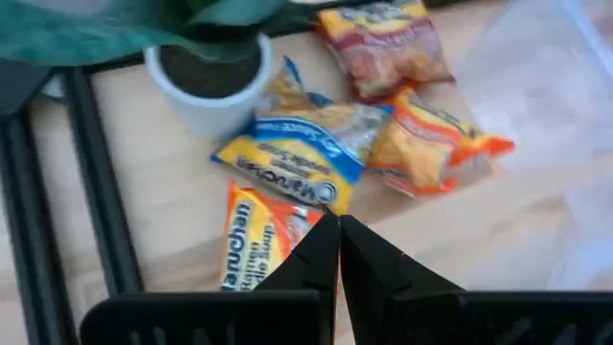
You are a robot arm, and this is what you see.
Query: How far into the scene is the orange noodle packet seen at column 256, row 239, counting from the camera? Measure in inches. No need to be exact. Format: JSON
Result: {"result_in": 10}
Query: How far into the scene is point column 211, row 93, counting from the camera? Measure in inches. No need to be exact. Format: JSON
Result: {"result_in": 9}
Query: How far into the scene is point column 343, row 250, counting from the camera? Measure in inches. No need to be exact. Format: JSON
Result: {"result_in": 4}
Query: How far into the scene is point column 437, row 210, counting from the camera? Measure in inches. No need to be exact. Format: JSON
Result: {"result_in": 13}
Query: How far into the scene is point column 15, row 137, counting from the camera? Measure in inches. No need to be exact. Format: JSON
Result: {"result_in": 10}
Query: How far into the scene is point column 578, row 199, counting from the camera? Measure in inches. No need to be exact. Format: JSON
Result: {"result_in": 15}
